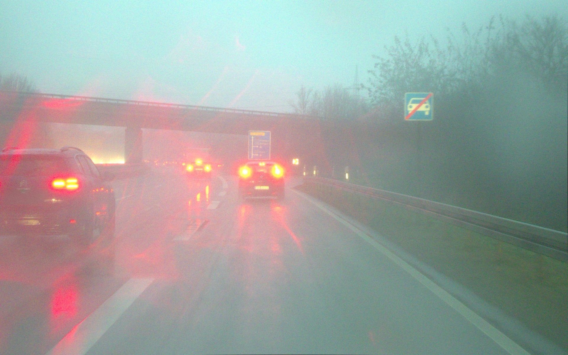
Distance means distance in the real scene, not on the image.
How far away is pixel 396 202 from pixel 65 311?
918cm

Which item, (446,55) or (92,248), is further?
(446,55)

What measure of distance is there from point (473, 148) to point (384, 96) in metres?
2.21

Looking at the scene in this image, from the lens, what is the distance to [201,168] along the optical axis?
6997 centimetres

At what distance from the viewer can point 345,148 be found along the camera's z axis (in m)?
22.0

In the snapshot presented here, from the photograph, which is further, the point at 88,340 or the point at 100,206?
the point at 100,206

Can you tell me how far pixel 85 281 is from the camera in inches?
593

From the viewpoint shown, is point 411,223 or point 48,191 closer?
point 48,191

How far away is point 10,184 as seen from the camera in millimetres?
14911

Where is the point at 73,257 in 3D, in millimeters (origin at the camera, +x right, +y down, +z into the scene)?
(-3105, 1234, 15060)

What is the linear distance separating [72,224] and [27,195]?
31.1 inches

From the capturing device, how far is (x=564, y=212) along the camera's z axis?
99.7 feet

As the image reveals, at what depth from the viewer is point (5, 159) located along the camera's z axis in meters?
14.9

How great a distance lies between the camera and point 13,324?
14.9 metres

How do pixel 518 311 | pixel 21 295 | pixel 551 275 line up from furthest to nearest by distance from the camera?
pixel 21 295
pixel 551 275
pixel 518 311

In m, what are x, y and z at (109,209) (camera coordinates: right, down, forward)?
(-2.58, 0.53, 15.16)

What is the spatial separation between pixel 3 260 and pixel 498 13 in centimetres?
1170

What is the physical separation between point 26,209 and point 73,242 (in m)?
0.83

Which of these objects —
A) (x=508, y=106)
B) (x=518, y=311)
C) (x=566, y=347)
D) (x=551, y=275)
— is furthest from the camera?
(x=508, y=106)

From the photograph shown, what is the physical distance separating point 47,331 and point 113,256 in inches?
57.6

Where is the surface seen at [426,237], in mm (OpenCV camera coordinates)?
(3111, 1348, 21783)

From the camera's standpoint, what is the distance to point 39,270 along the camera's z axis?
1481 cm

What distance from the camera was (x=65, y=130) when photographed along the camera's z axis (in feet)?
49.3
